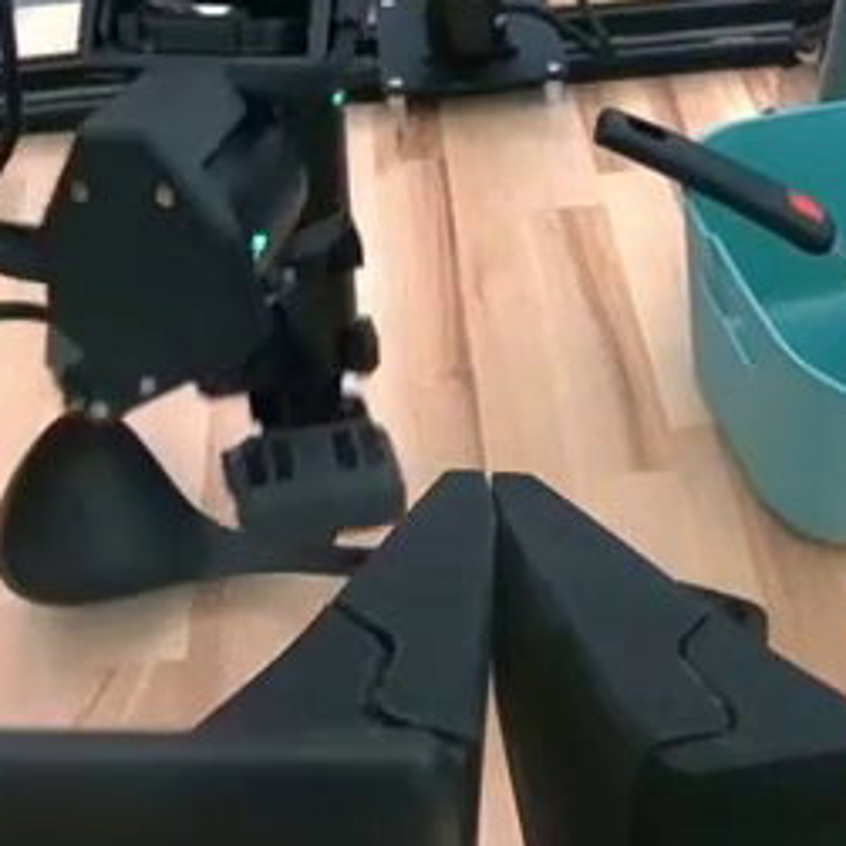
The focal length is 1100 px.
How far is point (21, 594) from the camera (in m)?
0.47
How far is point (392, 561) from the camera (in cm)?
8.2
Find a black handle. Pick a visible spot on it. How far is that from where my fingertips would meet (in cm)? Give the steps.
Where the fingertips would meet: at (505, 517), depth: about 10.9 cm
Black handle: at (665, 153), depth: about 47.5 cm
Forward = object depth - fingertip depth = 47.5 - 10.9 = 36.6 cm
Right of the fingertips: about 10.5 cm
Down from the fingertips: about -9.6 cm
Distance = sqrt(forward^2 + right^2 + down^2) = sqrt(36.6^2 + 10.5^2 + (-9.6)^2) = 39.3 cm
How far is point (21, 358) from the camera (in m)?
0.61
